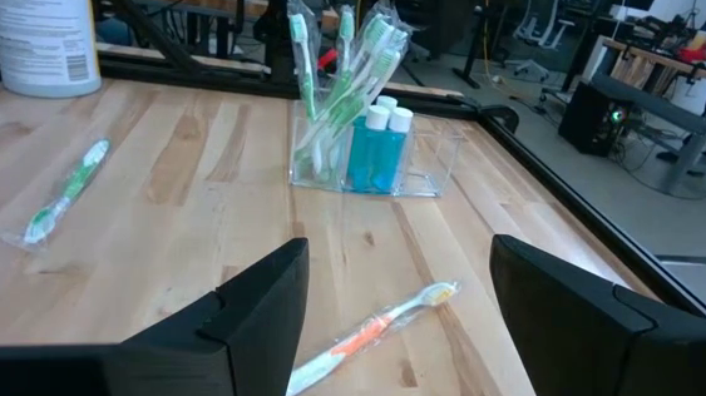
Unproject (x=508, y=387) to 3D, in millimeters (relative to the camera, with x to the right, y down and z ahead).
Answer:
(105, 128, 272)

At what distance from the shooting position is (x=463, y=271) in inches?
14.60

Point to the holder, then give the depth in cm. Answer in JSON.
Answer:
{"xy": [373, 154], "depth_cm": 43.6}

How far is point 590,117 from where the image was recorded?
3.090 metres

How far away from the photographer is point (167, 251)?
1.085 ft

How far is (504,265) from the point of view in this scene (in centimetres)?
10.7

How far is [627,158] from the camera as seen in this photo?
315.1 cm

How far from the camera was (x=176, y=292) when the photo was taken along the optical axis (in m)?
0.297

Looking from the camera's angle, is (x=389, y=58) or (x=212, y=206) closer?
(x=389, y=58)

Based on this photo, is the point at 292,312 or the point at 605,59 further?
the point at 605,59

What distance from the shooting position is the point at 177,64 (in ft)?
2.108

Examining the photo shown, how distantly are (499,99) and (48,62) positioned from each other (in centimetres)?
416.6

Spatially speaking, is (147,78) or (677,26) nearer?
(147,78)

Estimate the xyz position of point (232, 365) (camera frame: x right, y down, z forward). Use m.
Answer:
(-0.018, 0.025, 0.063)

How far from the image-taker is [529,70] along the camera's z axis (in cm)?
510.8

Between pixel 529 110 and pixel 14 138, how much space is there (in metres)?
4.179

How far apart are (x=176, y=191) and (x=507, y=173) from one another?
1.401ft

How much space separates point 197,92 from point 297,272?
0.615m
